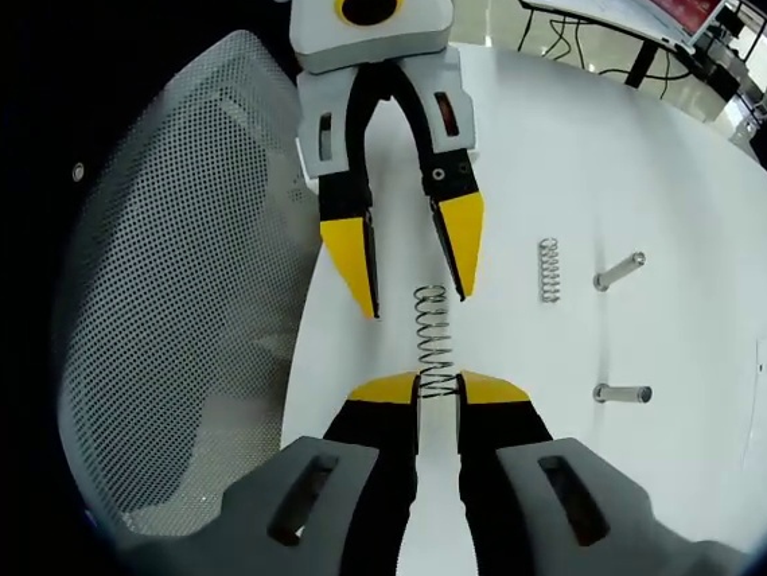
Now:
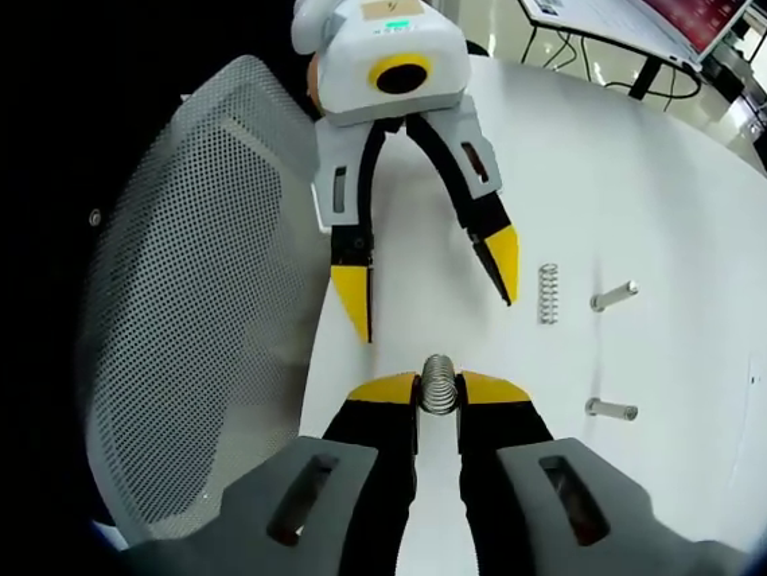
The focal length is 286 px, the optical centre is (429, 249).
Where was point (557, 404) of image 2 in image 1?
[562, 393]
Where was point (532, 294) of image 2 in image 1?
[532, 270]
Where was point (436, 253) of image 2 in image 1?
[429, 230]
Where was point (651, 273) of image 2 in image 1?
[654, 250]
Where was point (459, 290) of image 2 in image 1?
hidden
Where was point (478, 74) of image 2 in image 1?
[471, 60]
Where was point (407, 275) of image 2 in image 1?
[398, 252]
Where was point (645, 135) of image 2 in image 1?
[640, 119]
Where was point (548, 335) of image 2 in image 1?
[551, 315]
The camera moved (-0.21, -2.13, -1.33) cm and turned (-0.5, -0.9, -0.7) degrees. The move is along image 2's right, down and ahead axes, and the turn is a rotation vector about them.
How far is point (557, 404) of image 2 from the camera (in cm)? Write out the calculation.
Same point in image 1: (562, 393)
Lens distortion: too large to triangulate
Depth ≈ 19.3 cm
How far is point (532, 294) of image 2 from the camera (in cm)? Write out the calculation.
Same point in image 1: (532, 270)
Lens distortion: small
Corrected for the turn = (532, 270) rotated by (0.5, 0.9, 0.7) degrees = (537, 269)
Disparity in y = 269 - 294 = -25 px
Pixels from centre = 269 - 249 = 20 px
Depth = (focal length × move down - pixels from centre × move ahead) / disparity = (286 × (-2.13) - 20 × (-1.33)) / (-25) = (-609.18 - (-26.6)) / (-25) = -582.58 / (-25) = 23.3 cm
